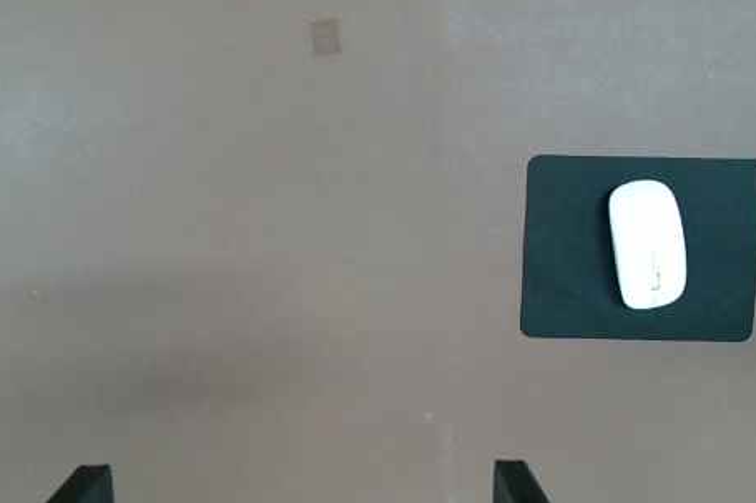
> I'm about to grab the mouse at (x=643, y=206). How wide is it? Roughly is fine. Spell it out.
six centimetres
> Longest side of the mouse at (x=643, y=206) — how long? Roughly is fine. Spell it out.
eleven centimetres
